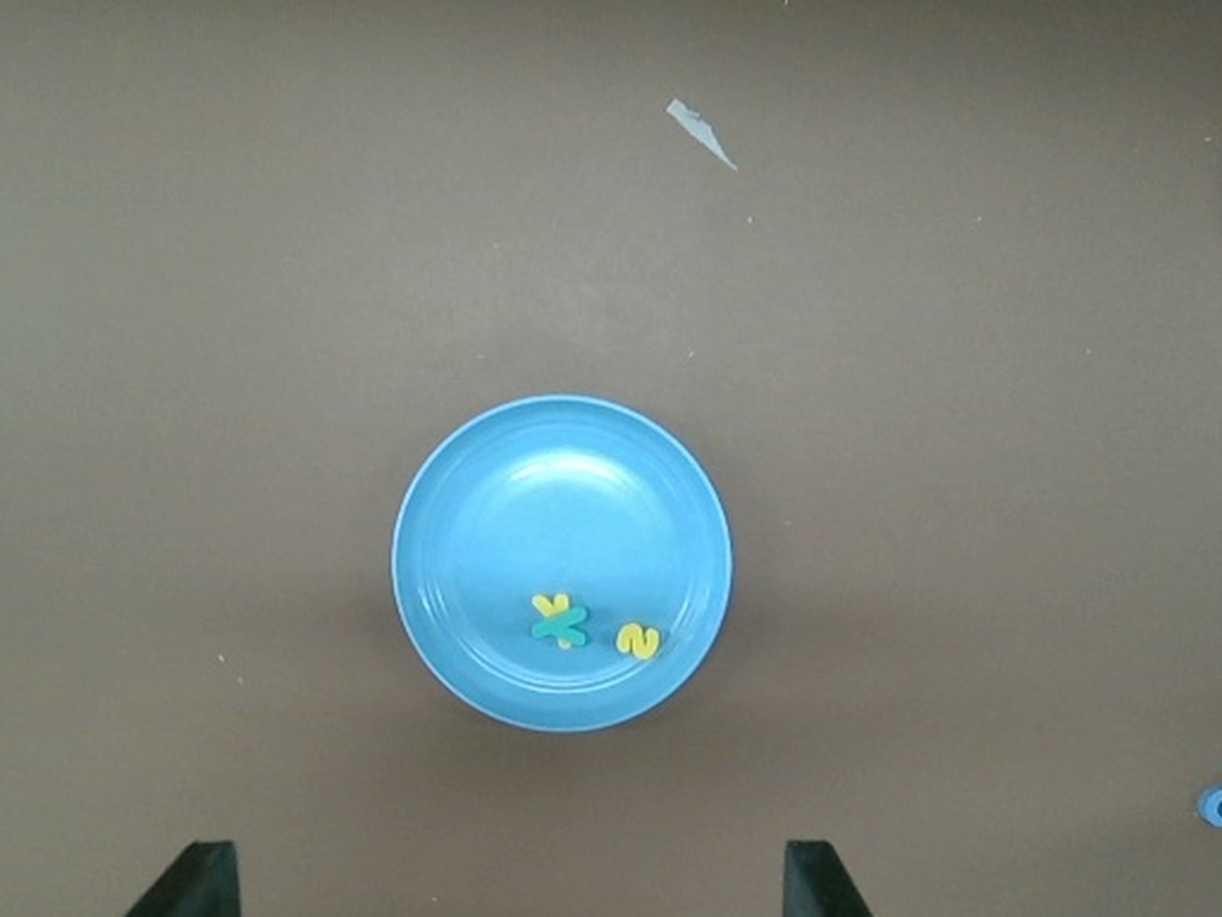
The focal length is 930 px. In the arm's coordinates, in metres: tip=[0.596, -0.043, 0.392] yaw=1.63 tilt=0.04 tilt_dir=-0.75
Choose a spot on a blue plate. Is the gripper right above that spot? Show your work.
Blue plate: at (521, 505)
Going straight down, the gripper lands at: (576, 539)
Gap right in the image ~ -0.033 m
Gap up in the image ~ 0.021 m
Image right, in the arm's axes = (cos(yaw), sin(yaw)) = (cos(1.63), sin(1.63)) = (-0.059, 0.998)
Image up, in the arm's axes = (-sin(yaw), cos(yaw)) = (-0.998, -0.059)
Move = gap right * image right + gap up * image up = -0.033 * (-0.059, 0.998) + 0.021 * (-0.998, -0.059) = (-0.019, -0.034) m
Target = tip + move = (0.596, -0.043) + (-0.019, -0.034) = (0.577, -0.077) m
Length of the move = sqrt((-0.019)**2 + (-0.034)**2) = 0.039 m
Lined up (within 0.02 m)? 0.039 >= 0.02, so no
